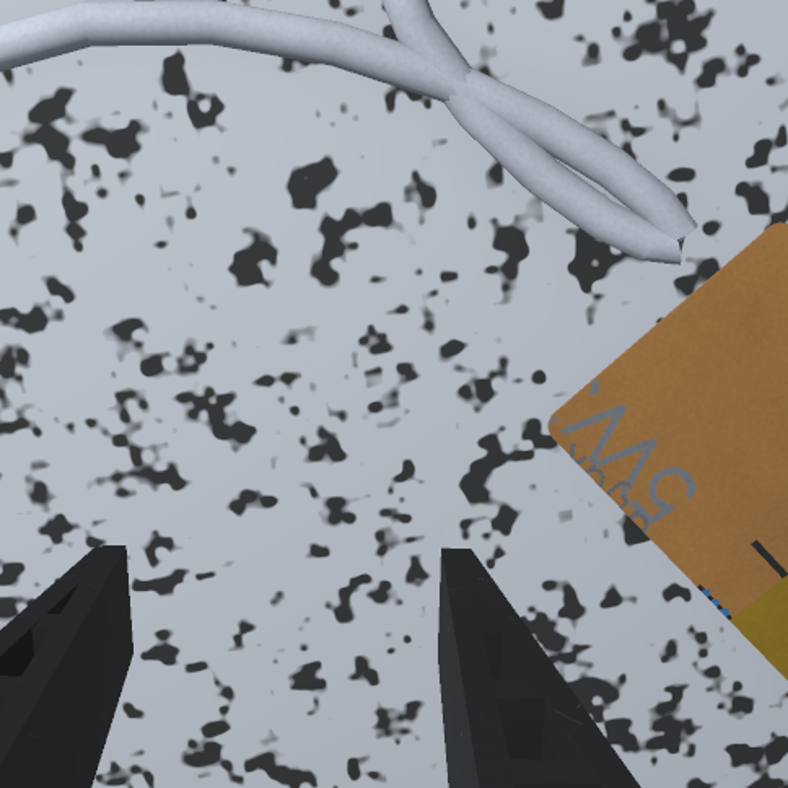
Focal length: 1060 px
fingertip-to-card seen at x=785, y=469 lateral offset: 8.5 centimetres right
